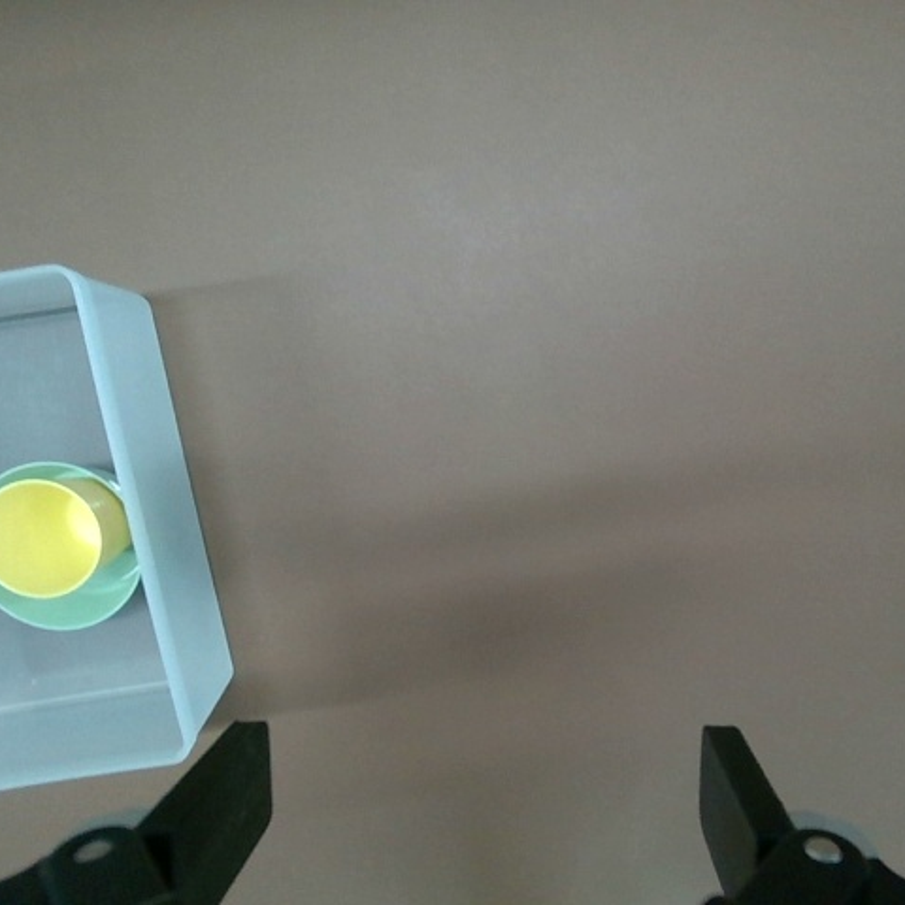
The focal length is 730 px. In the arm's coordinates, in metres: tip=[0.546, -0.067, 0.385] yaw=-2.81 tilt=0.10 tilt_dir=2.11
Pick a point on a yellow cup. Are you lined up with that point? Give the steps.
Yellow cup: at (46, 536)
Where the gripper would land: (511, 448)
Gap right in the image ≈ -0.303 m
Gap up in the image ≈ -0.036 m
Image right, in the arm's axes = (cos(yaw), sin(yaw)) = (cos(-2.81), sin(-2.81)) = (-0.946, -0.326)
Image up, in the arm's axes = (-sin(yaw), cos(yaw)) = (0.326, -0.946)
Move = gap right × image right + gap up × image up = -0.303 × (-0.946, -0.326) + (-0.036) × (0.326, -0.946) = (0.275, 0.133) m
Target = tip + move = (0.546, -0.067) + (0.275, 0.133) = (0.821, 0.066) m
Distance to move = √(0.275² + 0.133²) = 0.305 m
Lined up (within 0.02 m)? 0.305 ≥ 0.02, so no
